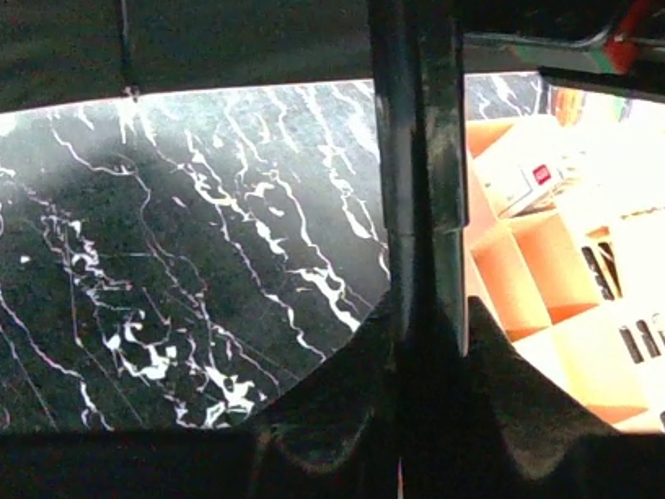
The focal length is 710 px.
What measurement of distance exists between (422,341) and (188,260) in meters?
0.417

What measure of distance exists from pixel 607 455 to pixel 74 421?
0.440 meters

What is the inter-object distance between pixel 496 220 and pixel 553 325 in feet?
0.292

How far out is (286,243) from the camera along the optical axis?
52.9 centimetres

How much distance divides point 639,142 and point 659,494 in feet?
2.167

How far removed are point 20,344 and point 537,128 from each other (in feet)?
1.172

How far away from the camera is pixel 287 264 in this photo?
0.523m

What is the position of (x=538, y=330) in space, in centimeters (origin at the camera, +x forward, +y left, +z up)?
(50.9, -15.4, -6.0)

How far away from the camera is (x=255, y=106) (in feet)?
1.872

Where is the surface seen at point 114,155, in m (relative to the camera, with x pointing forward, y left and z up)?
(0.513, 0.147, 0.065)

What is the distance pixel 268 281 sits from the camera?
1.678 ft

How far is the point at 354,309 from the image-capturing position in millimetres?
525

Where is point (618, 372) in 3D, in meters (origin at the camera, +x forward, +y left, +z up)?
(0.485, -0.206, -0.089)

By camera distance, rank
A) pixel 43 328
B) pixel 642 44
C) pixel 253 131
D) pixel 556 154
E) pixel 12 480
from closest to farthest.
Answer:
pixel 12 480 → pixel 642 44 → pixel 43 328 → pixel 556 154 → pixel 253 131

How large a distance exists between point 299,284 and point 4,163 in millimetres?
204

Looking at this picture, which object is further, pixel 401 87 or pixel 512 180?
pixel 512 180

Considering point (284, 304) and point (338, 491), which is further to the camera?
point (284, 304)

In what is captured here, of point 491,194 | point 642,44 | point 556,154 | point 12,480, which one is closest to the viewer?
point 12,480

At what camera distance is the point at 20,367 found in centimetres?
43.7

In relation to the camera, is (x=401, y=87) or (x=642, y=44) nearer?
(x=401, y=87)

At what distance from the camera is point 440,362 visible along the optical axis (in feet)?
0.319

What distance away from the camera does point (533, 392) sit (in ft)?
0.297

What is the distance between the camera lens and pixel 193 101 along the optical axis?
0.552 m
